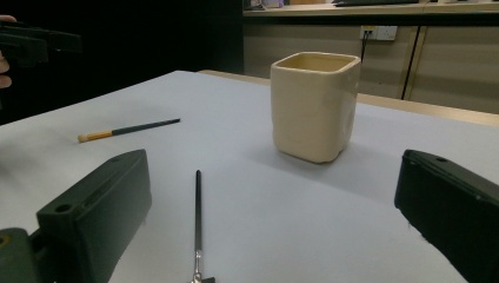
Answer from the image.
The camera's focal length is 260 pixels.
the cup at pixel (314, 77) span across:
0.093 m
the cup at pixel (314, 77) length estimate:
0.136 m
